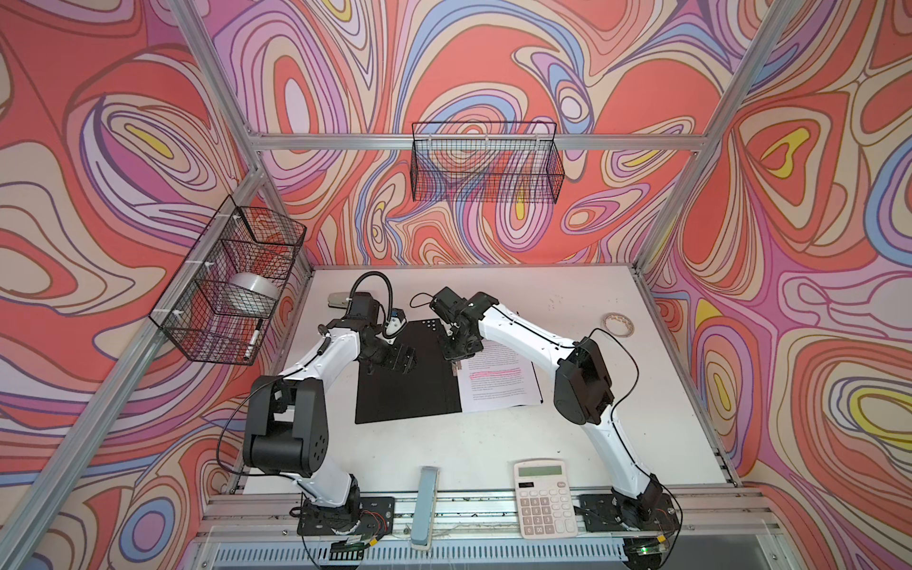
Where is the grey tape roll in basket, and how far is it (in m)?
(269, 289), 0.750 m
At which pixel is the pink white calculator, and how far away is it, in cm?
(546, 509), 73.7 cm
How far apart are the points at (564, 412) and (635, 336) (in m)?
0.571
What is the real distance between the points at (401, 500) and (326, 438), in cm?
37.2
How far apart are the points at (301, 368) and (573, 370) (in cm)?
41.5
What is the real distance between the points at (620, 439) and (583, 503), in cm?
24.6
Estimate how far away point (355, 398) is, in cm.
91.9
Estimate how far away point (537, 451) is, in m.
0.843
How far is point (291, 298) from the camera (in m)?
1.181
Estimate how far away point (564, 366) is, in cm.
55.6
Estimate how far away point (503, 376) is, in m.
0.962
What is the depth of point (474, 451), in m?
0.842
